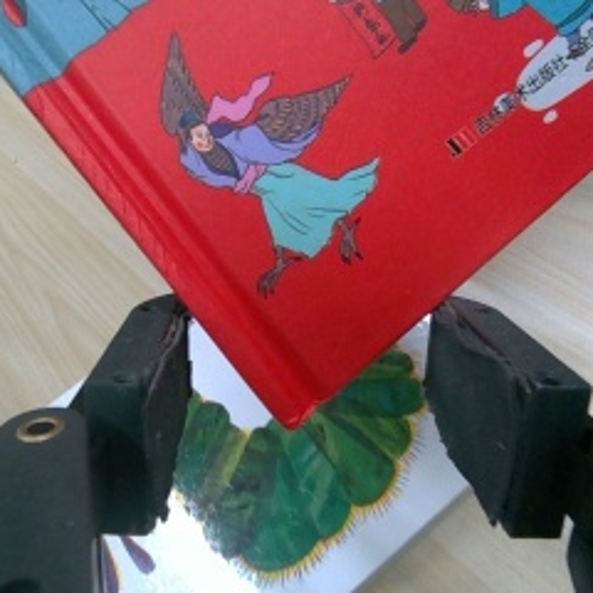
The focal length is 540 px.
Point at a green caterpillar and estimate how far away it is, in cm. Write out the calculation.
Location: (277, 487)
Endpoints: (184, 499), (411, 449)
Apparent size = sqrt((411 - 184)**2 + (499 - 449)**2) = 232 px
True size ~ 7.9 cm
Distance from the camera = focal length * true size / apparent size = 540 * 7.9 / 232 = 18.4 cm
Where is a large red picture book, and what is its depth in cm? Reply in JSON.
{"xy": [322, 144], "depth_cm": 8.6}
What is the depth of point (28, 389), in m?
0.24
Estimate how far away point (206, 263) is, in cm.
8.4
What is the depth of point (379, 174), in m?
0.09
